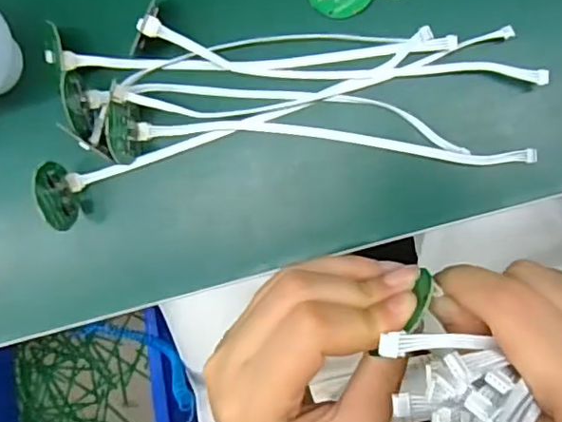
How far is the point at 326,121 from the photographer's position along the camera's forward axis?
0.983 feet

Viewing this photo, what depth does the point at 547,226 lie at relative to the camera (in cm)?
44.7

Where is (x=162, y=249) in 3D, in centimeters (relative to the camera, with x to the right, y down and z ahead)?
(-6.3, 2.0, 32.3)

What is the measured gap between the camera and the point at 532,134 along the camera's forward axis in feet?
0.943

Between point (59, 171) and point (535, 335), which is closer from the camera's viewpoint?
point (535, 335)

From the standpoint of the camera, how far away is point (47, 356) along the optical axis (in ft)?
3.563

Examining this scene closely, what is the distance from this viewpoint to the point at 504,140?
29.1 centimetres

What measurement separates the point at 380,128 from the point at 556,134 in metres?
0.087

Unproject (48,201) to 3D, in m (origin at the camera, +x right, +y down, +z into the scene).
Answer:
(-0.114, -0.006, 0.297)

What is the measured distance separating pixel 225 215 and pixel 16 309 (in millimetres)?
124

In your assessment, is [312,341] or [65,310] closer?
[312,341]

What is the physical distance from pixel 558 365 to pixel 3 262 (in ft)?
0.921

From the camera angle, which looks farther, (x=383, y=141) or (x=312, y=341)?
(x=383, y=141)

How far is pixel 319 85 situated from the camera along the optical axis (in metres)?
0.299

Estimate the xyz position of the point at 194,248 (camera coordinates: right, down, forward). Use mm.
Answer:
(-46, 19, 320)

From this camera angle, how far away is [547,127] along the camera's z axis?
0.936ft

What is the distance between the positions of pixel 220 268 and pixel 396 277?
0.126 meters

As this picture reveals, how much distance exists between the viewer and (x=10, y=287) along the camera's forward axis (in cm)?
33.0

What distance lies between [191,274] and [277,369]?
135 millimetres

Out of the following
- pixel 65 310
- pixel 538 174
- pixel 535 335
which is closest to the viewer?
pixel 535 335

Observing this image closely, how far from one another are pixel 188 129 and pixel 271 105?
0.047 m

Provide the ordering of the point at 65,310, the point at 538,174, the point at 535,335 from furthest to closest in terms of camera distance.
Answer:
the point at 65,310, the point at 538,174, the point at 535,335

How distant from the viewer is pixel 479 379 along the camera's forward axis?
0.175 m
